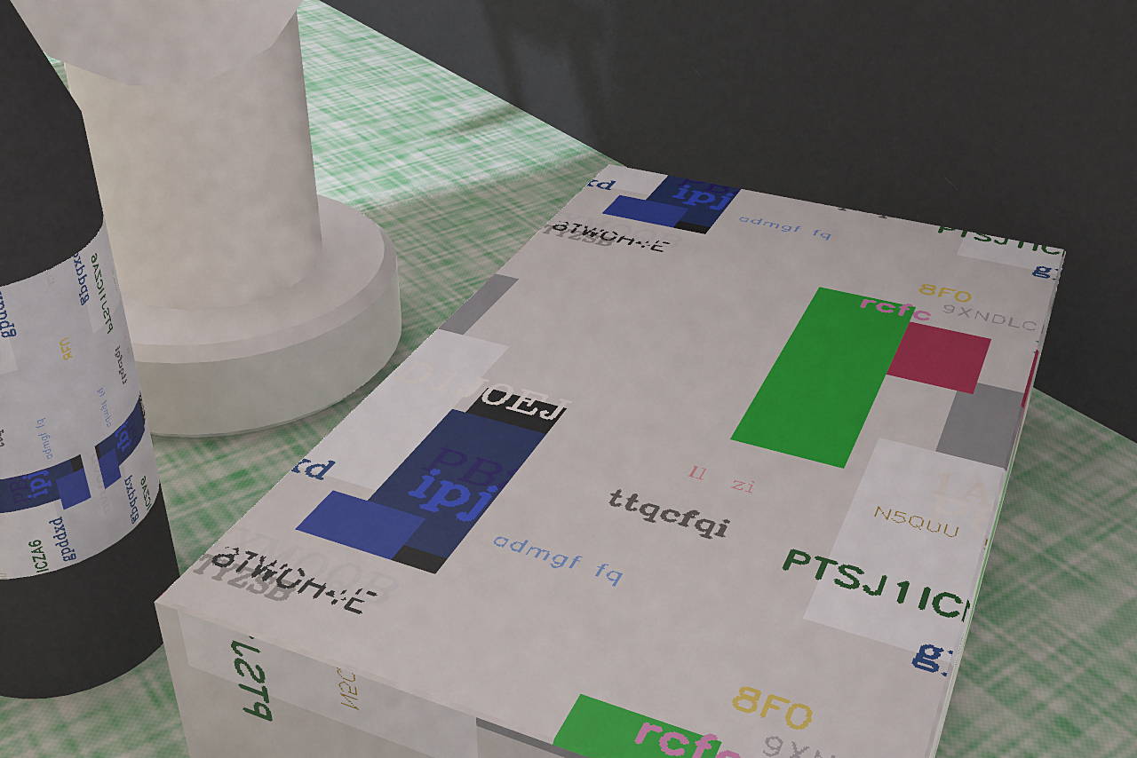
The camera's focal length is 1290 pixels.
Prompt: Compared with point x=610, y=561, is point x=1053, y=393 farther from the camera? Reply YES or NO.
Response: YES.

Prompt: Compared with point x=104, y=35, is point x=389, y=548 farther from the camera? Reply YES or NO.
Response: NO.

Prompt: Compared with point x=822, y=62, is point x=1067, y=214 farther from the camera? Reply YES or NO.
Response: NO.

